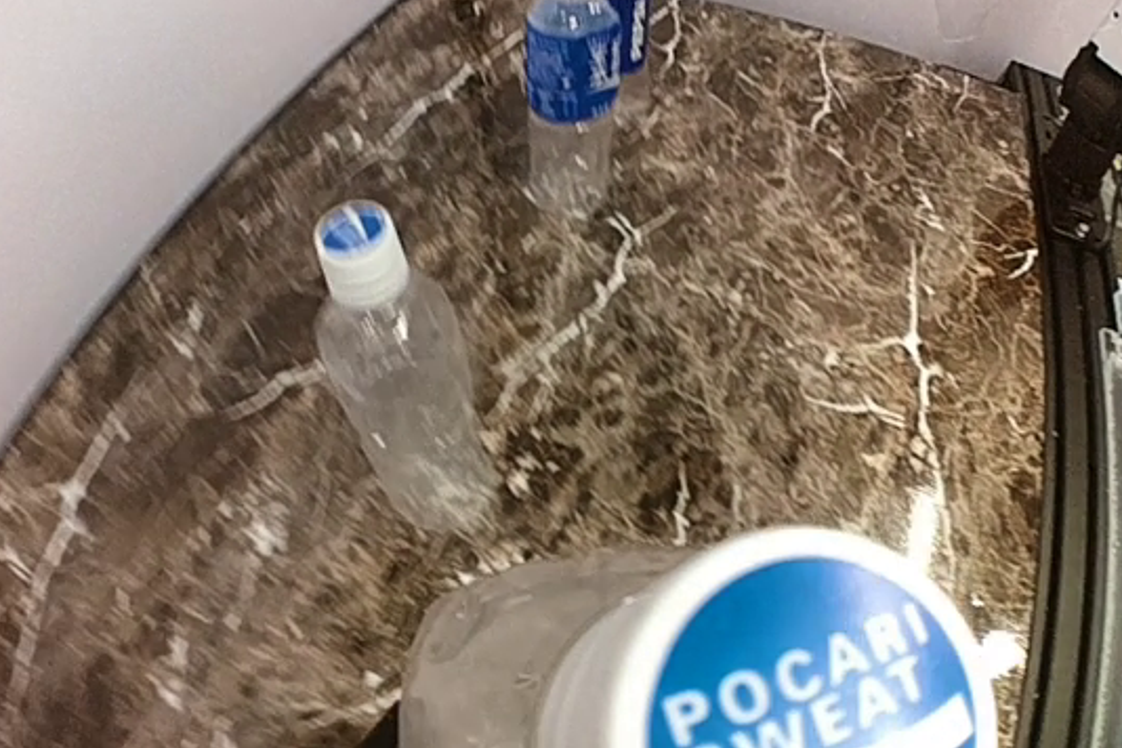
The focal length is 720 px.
1. After a quarter turn to the right, which edge would the bottle cap seen at [837, 643] be closer to, the bottom or top?
Bottom.
2. Because of the bottle cap seen at [837, 643], which side of the frame is the risky lane, right or left?
Right.
